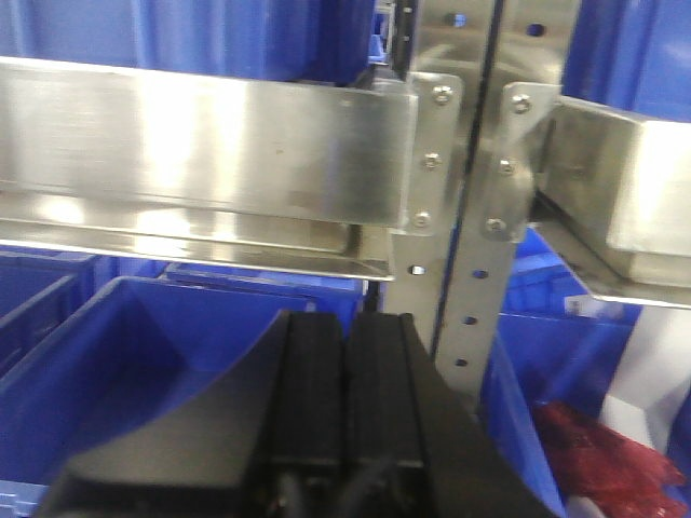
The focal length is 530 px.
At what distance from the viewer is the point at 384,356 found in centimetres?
10.1

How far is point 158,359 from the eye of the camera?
0.917m

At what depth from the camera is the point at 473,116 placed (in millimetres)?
382

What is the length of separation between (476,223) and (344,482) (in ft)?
1.211

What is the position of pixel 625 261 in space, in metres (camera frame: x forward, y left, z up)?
(0.309, -0.168, -0.015)

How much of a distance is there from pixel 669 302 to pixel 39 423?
2.353ft

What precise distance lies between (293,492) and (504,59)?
0.350 meters

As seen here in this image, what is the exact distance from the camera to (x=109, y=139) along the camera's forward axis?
0.259m

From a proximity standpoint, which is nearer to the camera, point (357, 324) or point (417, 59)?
point (357, 324)

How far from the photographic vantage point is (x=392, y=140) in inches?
9.85

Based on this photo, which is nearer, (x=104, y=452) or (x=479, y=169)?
(x=104, y=452)

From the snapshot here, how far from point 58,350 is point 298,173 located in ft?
2.044

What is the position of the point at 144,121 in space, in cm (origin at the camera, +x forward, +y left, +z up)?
(25.5, 9.0, 5.5)

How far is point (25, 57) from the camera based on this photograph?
25.7 cm

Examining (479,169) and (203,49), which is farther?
(479,169)

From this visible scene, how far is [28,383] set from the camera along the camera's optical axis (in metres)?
0.663

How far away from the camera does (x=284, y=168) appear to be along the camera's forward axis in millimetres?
257

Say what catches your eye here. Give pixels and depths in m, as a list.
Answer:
- blue bin (130, 366): 0.911 m
